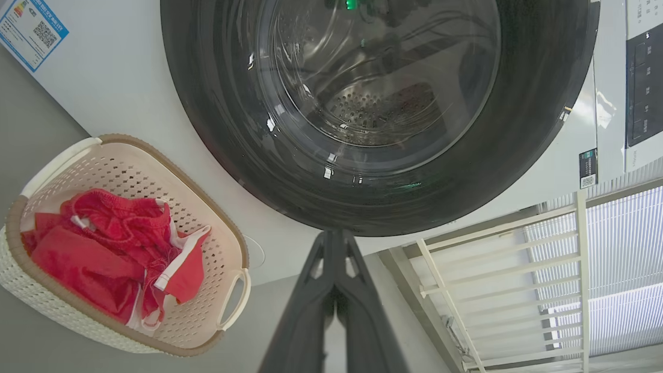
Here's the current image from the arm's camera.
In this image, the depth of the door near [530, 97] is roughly 35cm.
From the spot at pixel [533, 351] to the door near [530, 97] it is 244cm.
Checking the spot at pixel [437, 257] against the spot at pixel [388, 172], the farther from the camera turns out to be the spot at pixel [437, 257].
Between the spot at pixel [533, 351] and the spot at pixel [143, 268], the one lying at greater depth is the spot at pixel [533, 351].
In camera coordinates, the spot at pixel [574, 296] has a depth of 170cm.
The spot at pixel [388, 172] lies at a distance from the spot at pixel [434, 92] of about 14cm.
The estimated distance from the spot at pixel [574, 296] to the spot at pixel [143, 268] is 232cm.
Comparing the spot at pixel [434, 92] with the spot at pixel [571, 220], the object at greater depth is the spot at pixel [571, 220].
